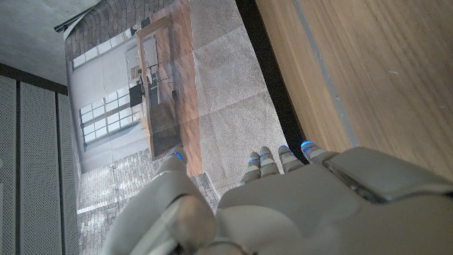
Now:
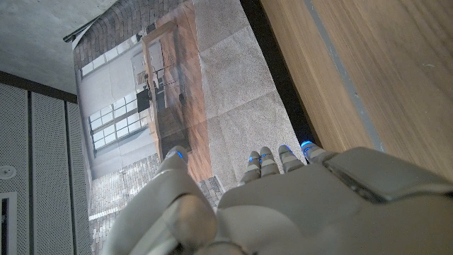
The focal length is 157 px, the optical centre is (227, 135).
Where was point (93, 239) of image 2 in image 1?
[80, 232]
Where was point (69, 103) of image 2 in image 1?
[60, 94]
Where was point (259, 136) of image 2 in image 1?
[249, 135]
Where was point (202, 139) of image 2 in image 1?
[194, 136]
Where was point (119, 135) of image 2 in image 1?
[110, 129]
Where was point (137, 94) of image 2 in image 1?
[130, 89]
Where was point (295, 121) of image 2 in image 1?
[285, 121]
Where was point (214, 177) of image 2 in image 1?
[204, 174]
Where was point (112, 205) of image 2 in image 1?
[101, 199]
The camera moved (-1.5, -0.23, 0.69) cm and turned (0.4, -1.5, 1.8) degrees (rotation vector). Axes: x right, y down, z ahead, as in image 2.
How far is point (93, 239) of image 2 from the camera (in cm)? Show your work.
In image 1: (80, 232)
Lens distortion: small, but non-square pixels can throw off triangulation
Estimated depth ≈ 57.5 cm
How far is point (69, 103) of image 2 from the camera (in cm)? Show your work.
In image 1: (60, 94)
Lens distortion: small
With the camera's turn undone = (60, 94) rotated by (-0.4, 1.5, -1.8) degrees = (68, 101)
Shift in y = 101 − 103 = -2 px, too small to triangulate
Estimated depth ≈ 116.8 cm
